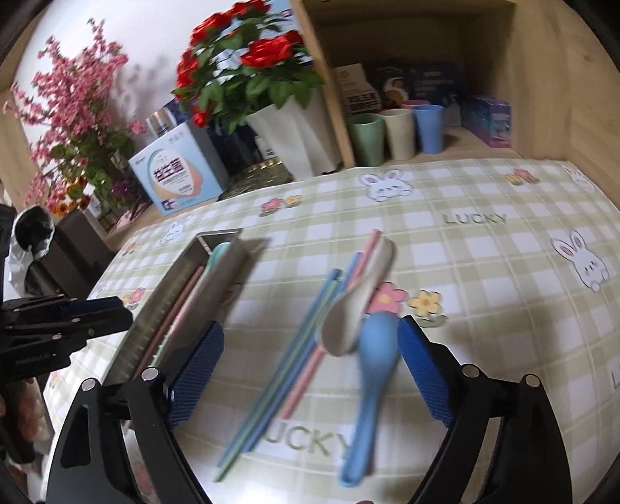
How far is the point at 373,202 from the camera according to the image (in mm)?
342

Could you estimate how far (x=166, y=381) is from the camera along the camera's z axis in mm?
65

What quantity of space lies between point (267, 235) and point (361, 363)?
24.2cm

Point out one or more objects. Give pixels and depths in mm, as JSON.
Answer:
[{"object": "pale blue plastic spoon", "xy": [373, 352], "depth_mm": 166}]

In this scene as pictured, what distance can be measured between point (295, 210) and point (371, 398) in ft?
0.992

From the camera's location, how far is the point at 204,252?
35.6 centimetres

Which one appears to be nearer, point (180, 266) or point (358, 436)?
point (358, 436)

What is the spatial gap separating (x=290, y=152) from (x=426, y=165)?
0.263 meters

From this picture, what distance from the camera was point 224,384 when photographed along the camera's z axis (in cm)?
19.6

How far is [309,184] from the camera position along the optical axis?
1.449 ft

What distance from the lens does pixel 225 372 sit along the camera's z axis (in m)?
0.206

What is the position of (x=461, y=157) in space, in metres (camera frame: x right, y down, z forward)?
(0.320, -0.202, 0.418)

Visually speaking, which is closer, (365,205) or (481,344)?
(481,344)

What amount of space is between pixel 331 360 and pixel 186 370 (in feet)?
0.461

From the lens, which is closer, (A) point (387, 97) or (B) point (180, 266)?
(B) point (180, 266)

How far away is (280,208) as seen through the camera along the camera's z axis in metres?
0.410

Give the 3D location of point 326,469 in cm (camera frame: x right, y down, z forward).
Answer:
(1.2, 15.3, 12.1)

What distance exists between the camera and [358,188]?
1.257 feet
